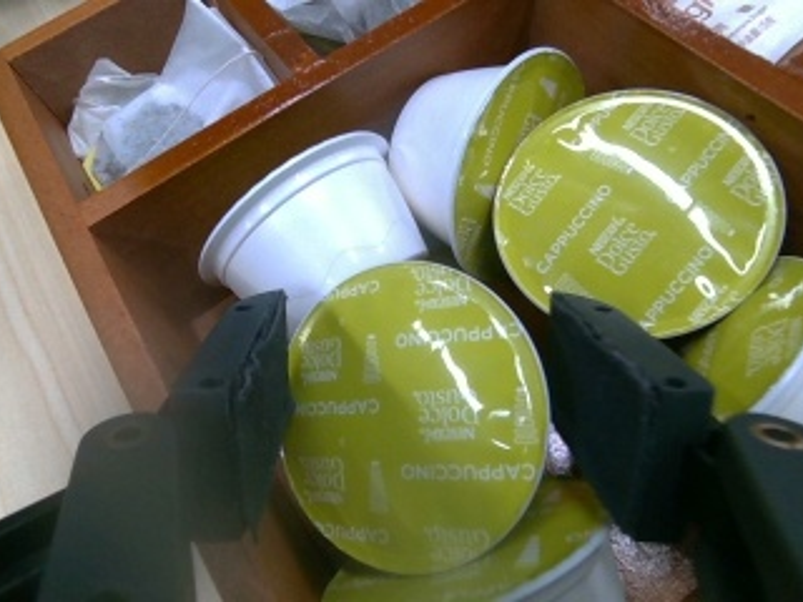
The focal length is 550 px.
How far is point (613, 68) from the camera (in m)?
0.125
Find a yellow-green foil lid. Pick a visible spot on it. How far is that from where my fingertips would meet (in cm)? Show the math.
Where the fingertips would meet: at (413, 332), depth: about 11.2 cm
Yellow-green foil lid: at (417, 435), depth: about 9.3 cm
Ahead = object depth - fingertip depth = 9.3 - 11.2 = -1.9 cm
Right of the fingertips: about -0.1 cm
Down from the fingertips: about 1.7 cm
Distance = sqrt(ahead^2 + right^2 + down^2) = sqrt((-1.9)^2 + (-0.1)^2 + 1.7^2) = 2.6 cm
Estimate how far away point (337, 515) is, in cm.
9.6
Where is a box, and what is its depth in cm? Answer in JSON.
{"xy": [129, 229], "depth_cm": 11.8}
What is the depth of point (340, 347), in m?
0.087
